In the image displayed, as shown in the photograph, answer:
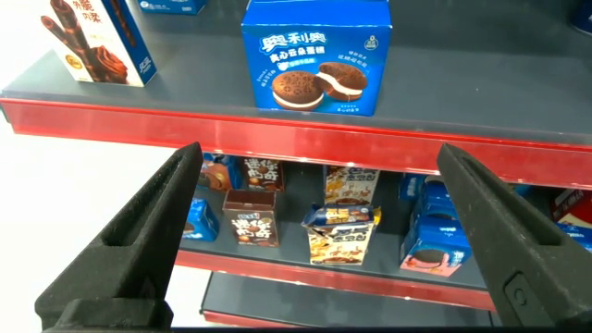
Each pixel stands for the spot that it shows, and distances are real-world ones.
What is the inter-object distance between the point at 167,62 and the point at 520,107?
35.5cm

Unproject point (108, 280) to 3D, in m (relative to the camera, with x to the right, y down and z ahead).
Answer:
(-0.044, 0.026, 0.070)

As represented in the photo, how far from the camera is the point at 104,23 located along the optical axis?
0.273 meters

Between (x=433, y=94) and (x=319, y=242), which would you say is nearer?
(x=433, y=94)

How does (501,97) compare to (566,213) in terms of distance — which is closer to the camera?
(501,97)

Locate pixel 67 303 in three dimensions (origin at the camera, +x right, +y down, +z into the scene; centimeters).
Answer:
(-5.0, 2.9, 6.6)

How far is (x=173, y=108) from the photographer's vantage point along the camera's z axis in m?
0.286

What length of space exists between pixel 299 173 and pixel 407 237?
28.5 centimetres

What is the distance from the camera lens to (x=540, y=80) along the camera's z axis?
285 mm

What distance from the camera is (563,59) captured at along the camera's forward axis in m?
0.304

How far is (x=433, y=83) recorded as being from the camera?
0.286m

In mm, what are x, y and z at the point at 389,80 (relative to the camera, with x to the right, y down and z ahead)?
(91, -87, 291)

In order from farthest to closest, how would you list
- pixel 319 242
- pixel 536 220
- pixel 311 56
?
pixel 319 242 → pixel 311 56 → pixel 536 220

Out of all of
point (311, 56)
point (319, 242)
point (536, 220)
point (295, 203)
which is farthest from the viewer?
point (295, 203)

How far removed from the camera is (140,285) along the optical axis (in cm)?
7.6

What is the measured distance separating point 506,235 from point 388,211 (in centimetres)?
59.3

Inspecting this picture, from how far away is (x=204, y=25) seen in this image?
39.0cm

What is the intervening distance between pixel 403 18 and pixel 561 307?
1.234 feet

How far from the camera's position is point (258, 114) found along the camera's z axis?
0.268 m

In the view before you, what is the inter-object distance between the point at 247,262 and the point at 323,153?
426mm

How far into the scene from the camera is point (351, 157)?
0.261 meters

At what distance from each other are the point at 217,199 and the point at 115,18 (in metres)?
0.463

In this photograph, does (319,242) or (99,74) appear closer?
(99,74)
